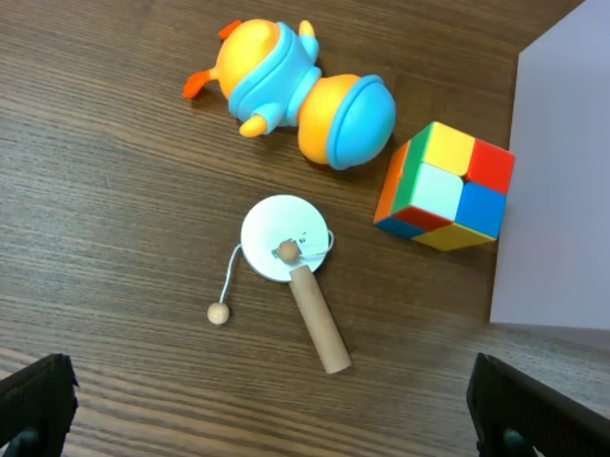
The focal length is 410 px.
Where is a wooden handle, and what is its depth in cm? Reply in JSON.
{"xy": [328, 342], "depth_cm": 21.9}
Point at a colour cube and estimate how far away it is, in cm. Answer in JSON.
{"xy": [441, 205], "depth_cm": 20.8}
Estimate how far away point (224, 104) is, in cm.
25.4
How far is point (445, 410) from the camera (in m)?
0.239
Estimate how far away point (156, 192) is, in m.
0.239
